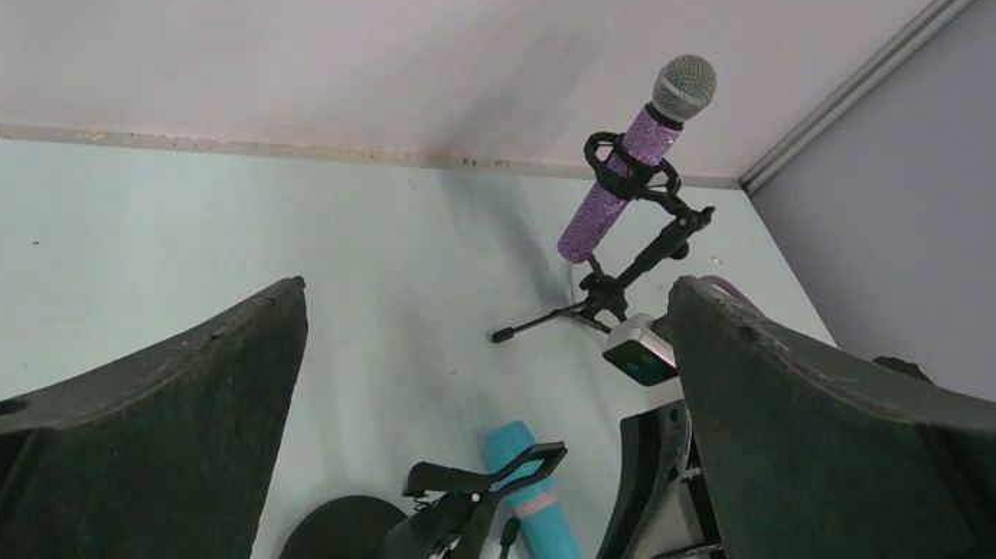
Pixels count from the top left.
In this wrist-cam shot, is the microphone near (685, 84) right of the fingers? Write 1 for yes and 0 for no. 1
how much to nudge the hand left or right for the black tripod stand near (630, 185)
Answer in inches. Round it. right by 5 in
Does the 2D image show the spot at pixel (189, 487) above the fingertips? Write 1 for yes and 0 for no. 0
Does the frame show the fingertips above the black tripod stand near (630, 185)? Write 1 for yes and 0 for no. 0
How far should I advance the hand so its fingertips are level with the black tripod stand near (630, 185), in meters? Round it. 0.31 m
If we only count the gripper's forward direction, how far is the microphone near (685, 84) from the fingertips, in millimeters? 336 mm
